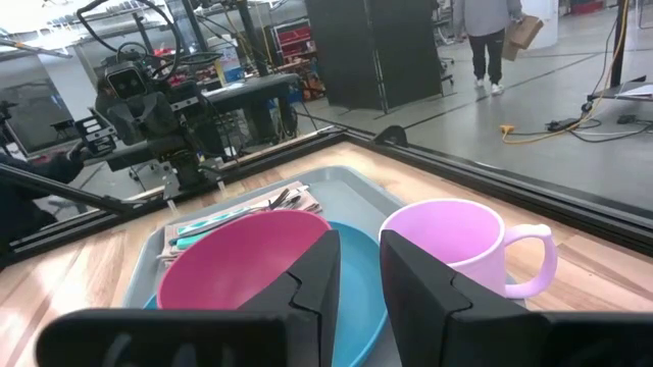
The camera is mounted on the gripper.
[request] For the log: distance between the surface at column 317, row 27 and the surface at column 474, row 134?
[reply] ~272 centimeters
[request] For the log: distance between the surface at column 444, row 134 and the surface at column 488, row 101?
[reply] ~106 centimeters
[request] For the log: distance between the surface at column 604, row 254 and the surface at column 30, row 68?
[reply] ~528 centimeters
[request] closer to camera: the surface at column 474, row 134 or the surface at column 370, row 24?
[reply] the surface at column 474, row 134
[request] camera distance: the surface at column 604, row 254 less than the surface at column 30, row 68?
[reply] yes
